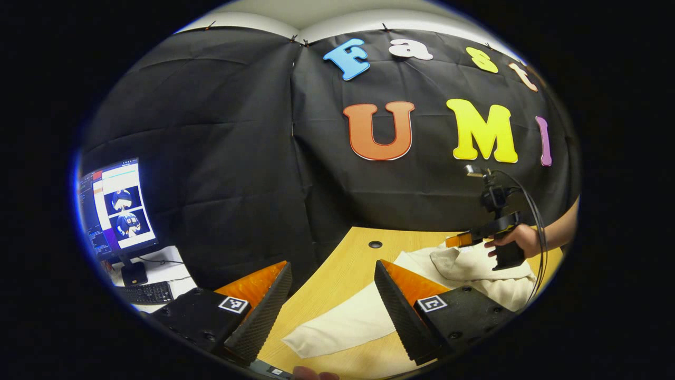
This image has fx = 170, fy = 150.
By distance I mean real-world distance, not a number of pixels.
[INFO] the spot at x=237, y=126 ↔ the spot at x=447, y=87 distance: 92.9 centimeters
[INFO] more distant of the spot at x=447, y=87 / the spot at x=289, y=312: the spot at x=447, y=87
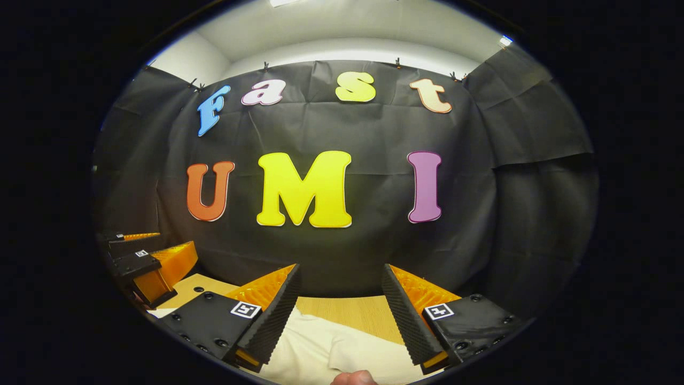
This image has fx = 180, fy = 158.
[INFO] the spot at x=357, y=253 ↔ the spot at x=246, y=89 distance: 104.7 centimeters
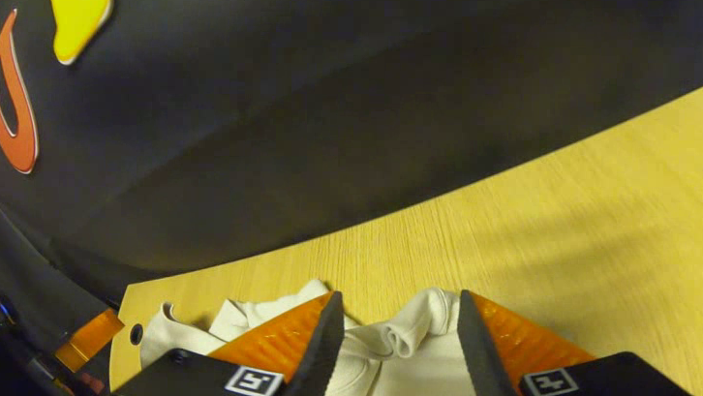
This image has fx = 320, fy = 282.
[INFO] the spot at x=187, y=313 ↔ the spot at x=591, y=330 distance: 49.0 centimeters
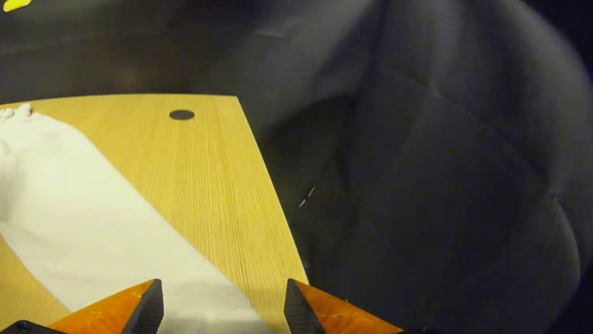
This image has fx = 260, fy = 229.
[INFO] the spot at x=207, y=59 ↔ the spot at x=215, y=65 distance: 2.8 centimeters
